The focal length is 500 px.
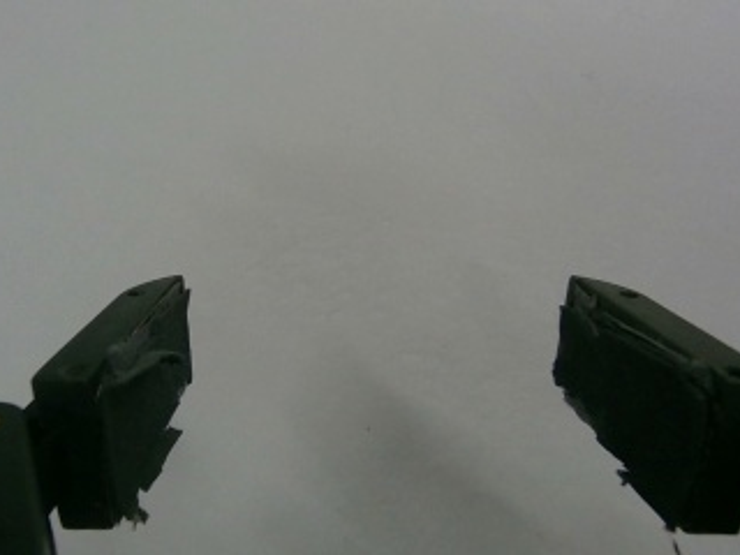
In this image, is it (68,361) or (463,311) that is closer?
(68,361)

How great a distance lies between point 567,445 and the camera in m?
0.14

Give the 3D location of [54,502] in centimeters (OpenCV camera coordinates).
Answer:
(-4.3, 3.1, 6.5)

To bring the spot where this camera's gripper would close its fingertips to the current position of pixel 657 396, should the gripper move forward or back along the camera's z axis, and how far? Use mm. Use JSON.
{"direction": "back", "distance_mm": 38}

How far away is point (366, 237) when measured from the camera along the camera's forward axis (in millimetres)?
170

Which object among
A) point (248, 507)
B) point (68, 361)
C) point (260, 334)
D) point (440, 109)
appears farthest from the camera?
point (440, 109)

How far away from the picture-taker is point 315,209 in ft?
0.57

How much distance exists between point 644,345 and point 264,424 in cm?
9.6

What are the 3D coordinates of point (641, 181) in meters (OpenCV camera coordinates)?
(0.103, -0.037, 0.200)

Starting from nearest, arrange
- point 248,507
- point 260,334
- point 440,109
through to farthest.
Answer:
point 248,507 → point 260,334 → point 440,109

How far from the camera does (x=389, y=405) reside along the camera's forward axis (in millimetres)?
143

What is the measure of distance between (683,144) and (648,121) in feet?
0.05

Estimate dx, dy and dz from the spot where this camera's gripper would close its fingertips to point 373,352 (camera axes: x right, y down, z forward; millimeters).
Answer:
(1, 16, 38)

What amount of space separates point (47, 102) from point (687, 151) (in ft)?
0.83

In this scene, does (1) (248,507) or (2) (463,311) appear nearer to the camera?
(1) (248,507)

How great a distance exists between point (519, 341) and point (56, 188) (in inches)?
6.35

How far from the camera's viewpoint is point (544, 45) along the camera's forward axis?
0.23 m

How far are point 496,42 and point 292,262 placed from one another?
0.15 metres

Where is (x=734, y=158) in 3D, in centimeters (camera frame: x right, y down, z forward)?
(14.5, -4.8, 21.2)

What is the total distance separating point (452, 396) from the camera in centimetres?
14.7

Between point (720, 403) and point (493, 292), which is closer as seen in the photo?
point (720, 403)

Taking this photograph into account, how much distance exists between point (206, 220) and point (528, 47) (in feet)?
0.55

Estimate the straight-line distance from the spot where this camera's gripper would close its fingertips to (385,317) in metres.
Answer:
0.04

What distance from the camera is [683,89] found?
0.23m

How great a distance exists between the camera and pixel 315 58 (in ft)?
0.69

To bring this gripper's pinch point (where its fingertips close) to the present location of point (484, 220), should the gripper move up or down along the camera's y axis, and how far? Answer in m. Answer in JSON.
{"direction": "up", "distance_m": 0.026}

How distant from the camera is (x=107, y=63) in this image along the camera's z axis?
0.20 meters
